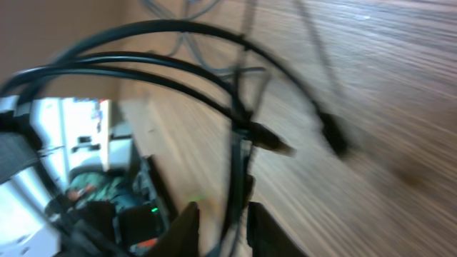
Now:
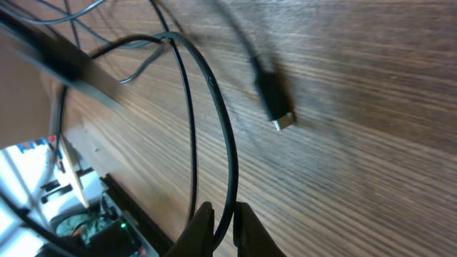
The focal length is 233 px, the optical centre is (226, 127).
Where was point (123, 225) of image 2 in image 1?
[153, 209]
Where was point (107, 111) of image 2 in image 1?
[180, 104]
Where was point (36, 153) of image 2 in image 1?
[85, 106]
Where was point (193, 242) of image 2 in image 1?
on the gripper
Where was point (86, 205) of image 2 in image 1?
[106, 168]
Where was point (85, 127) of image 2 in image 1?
[148, 107]
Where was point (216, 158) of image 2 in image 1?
[288, 194]
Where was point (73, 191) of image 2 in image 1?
[99, 151]
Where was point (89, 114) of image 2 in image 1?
[159, 99]
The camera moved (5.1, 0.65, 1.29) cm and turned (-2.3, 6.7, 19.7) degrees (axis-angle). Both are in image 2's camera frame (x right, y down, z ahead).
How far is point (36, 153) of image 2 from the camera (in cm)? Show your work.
In image 1: (85, 106)
Lens distortion: small
Without the rotation = (85, 106) rotated by (2.3, -6.7, -19.7) degrees = (45, 152)
Shift in x = 45 - 36 = 9 px, too small to triangulate
Depth by eye ≈ 189.7 cm
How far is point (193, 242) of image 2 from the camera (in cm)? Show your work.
In image 1: it moves with the camera, so can't triangulate
Depth by eye ≈ 6.2 cm
